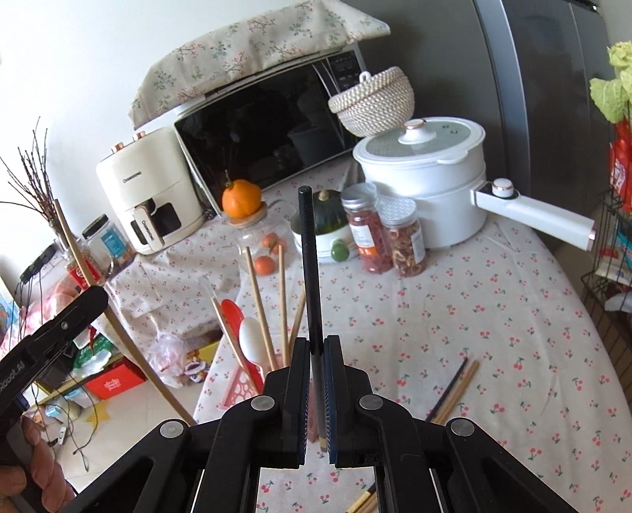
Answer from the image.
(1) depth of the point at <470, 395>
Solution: 28.6 cm.
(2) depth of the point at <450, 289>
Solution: 41.9 cm.
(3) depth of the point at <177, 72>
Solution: 44.9 cm.
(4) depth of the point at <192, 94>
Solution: 47.5 cm.
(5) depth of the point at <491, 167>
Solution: 60.5 cm.
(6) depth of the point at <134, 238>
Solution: 67.5 cm.
